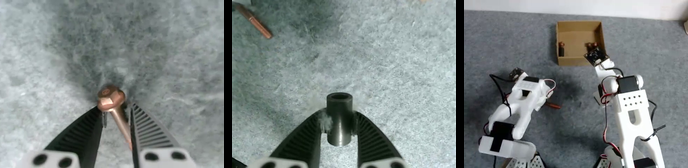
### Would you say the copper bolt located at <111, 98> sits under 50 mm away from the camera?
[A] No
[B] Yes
A

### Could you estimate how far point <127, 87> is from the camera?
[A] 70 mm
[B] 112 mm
B

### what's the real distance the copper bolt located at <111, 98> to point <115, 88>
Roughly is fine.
8 mm

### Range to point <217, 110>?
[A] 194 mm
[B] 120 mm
B

